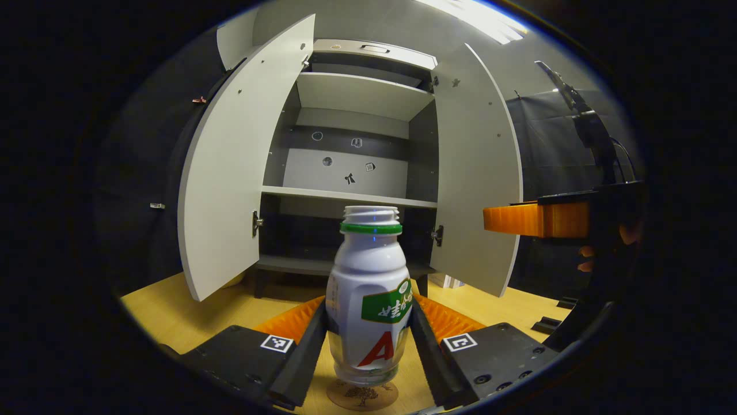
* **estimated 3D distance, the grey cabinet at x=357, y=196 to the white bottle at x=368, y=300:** 35 centimeters
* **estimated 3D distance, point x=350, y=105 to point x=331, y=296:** 78 centimeters
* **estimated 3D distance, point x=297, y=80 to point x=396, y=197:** 66 centimeters
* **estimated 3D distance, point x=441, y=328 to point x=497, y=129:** 39 centimeters
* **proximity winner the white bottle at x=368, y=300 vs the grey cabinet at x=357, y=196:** the white bottle
